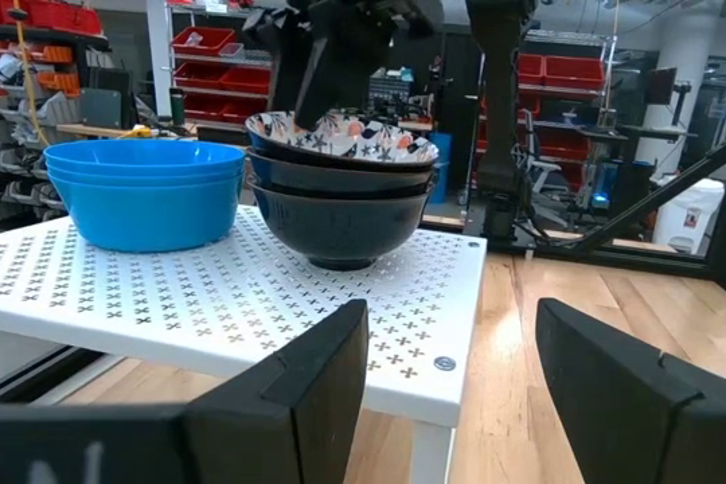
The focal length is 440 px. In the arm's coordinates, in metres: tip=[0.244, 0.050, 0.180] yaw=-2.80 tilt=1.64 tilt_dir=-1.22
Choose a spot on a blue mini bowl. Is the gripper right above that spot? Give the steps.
Blue mini bowl: at (77, 176)
Going straight down, the gripper lands: below the image
Offset right in the image ≈ -0.210 m
Offset up in the image ≈ 0.152 m
Image right, in the arm's axes = (cos(yaw), sin(yaw)) = (cos(-2.80), sin(-2.80)) = (-0.942, -0.335)
Image up, in the arm's axes = (-sin(yaw), cos(yaw)) = (0.335, -0.942)
Move = offset right × image right + offset up × image up = -0.210 × (-0.942, -0.335) + 0.152 × (0.335, -0.942) = (0.249, -0.073) m
Goal = tip + move = (0.244, 0.050) + (0.249, -0.073) = (0.493, -0.023) m
Distance to move = √(0.249² + (-0.073)²) = 0.259 m
Lined up (within 0.02 m)? 0.259 ≥ 0.02, so no
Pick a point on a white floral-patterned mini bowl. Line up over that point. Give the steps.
White floral-patterned mini bowl: at (351, 140)
Going straight down, the gripper lands: below the image
Offset right in the image ≈ -0.062 m
Offset up in the image ≈ 0.224 m
Image right, in the arm's axes = (cos(yaw), sin(yaw)) = (cos(-2.80), sin(-2.80)) = (-0.942, -0.335)
Image up, in the arm's axes = (-sin(yaw), cos(yaw)) = (0.335, -0.942)
Move = offset right × image right + offset up × image up = -0.062 × (-0.942, -0.335) + 0.224 × (0.335, -0.942) = (0.133, -0.190) m
Goal = tip + move = (0.244, 0.050) + (0.133, -0.190) = (0.377, -0.140) m
Distance to move = √(0.133² + (-0.190)²) = 0.232 m
Lined up before the move (within 0.02 m)? 0.232 ≥ 0.02, so no
